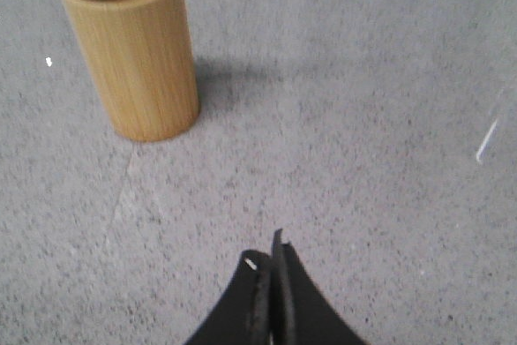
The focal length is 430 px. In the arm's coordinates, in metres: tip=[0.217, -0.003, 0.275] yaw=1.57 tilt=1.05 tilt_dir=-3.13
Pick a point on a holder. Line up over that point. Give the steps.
Holder: pixel (136, 54)
Going straight down, the gripper lands: below the picture
Error right in the picture ≈ -0.090 m
Error up in the picture ≈ 0.198 m
Picture right, in the arm's axes = (cos(yaw), sin(yaw)) = (cos(1.57), sin(1.57)) = (0.001, 1.000)
Picture up, in the arm's axes = (-sin(yaw), cos(yaw)) = (-1.000, 0.001)
Move = error right × picture right + error up × picture up = -0.090 × (0.001, 1.000) + 0.198 × (-1.000, 0.001) = (-0.198, -0.090) m
Target = tip + move = (0.217, -0.003) + (-0.198, -0.090) = (0.019, -0.093) m
Length of the move = √((-0.198)² + (-0.090)²) = 0.217 m
Lined up already (within 0.02 m)? 0.217 ≥ 0.02, so no
